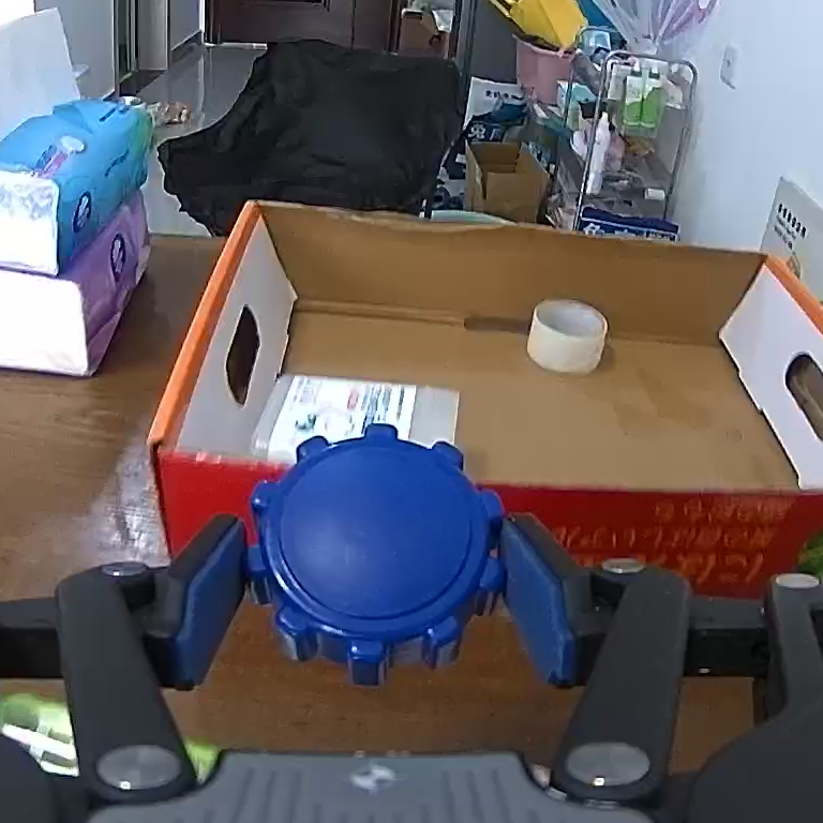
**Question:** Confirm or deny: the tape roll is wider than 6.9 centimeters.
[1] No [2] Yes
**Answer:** [1]

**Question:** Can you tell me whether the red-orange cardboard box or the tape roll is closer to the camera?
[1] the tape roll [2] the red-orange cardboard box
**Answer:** [2]

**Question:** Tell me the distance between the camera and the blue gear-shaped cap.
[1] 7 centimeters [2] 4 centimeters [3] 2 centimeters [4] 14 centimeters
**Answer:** [4]

